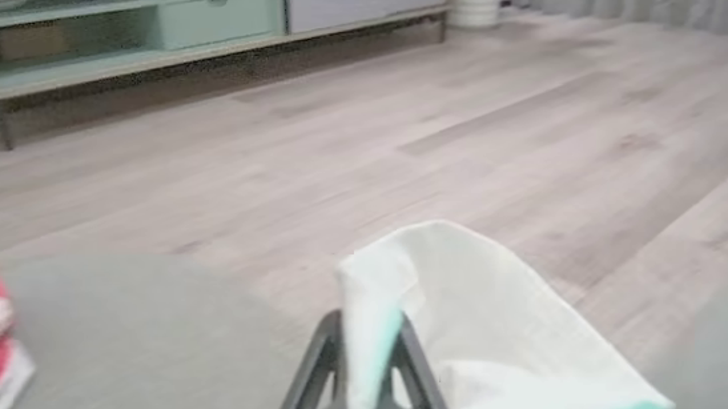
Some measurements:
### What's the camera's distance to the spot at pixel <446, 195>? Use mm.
1517 mm

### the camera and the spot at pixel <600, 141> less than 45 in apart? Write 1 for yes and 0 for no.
0

